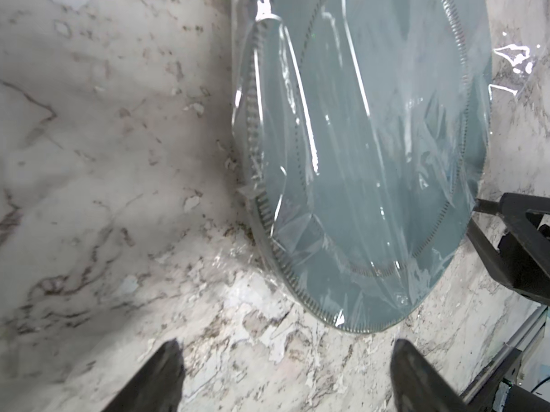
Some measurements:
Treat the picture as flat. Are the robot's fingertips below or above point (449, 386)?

above

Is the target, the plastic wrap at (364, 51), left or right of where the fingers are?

right

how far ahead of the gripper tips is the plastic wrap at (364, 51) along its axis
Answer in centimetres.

8.9

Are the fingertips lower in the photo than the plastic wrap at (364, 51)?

yes

